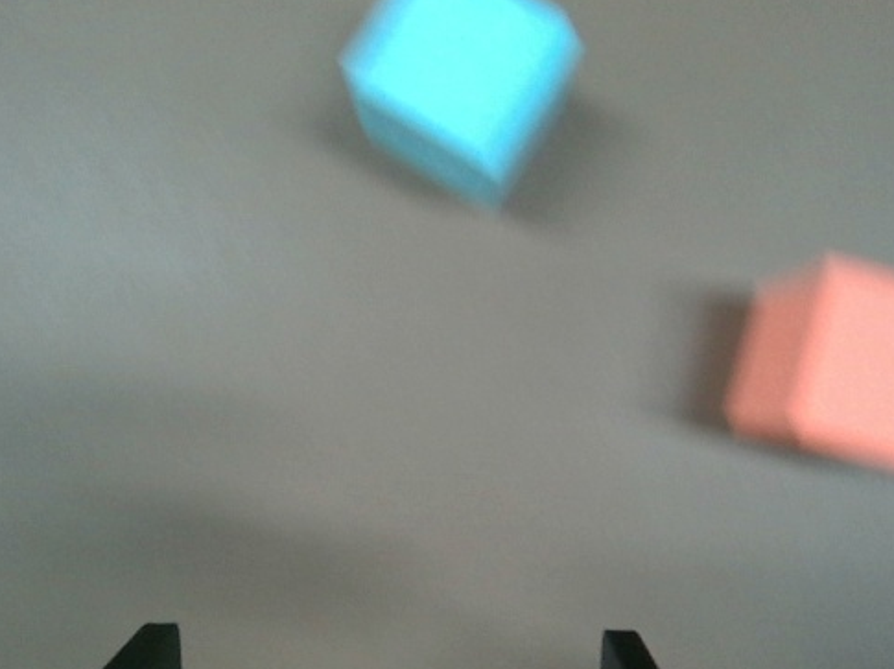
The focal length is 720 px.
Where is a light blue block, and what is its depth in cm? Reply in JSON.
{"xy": [458, 65], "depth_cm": 24.9}
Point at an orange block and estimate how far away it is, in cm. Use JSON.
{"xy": [867, 360], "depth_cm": 23.3}
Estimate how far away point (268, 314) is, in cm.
31.0
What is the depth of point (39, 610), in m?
0.31
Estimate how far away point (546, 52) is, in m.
0.25
